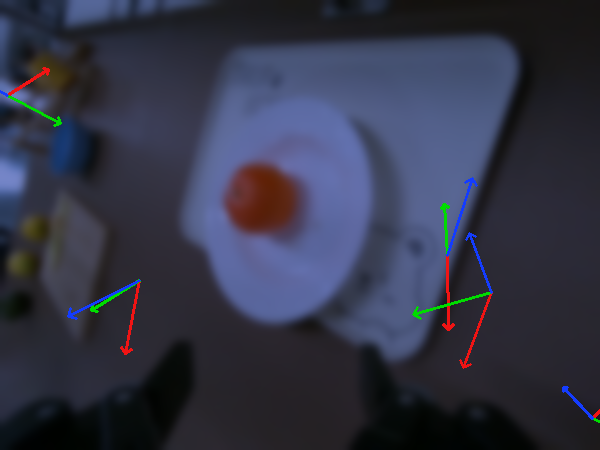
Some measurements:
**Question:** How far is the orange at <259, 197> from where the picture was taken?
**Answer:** Somewhere near 34.9 cm.

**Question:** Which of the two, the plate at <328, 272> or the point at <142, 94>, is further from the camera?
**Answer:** Looks like the point at <142, 94>.

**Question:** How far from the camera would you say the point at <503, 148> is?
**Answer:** It's about 26.6 cm away.

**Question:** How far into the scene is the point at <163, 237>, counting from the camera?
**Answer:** That's 56.8 cm.

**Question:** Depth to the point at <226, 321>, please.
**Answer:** Roughly 44.8 cm.

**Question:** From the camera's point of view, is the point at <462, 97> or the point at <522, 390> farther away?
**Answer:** My answer is the point at <462, 97>.

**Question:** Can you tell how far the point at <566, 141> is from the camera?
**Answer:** Somewhere near 24.2 cm.

